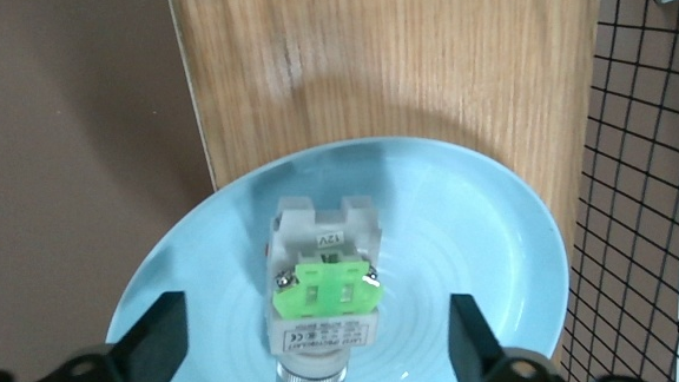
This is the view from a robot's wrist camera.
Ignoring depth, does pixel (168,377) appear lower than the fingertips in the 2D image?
yes
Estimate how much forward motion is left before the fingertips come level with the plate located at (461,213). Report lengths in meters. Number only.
0.021
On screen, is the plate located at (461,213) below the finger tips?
no
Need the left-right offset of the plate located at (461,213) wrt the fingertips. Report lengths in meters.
right 0.056
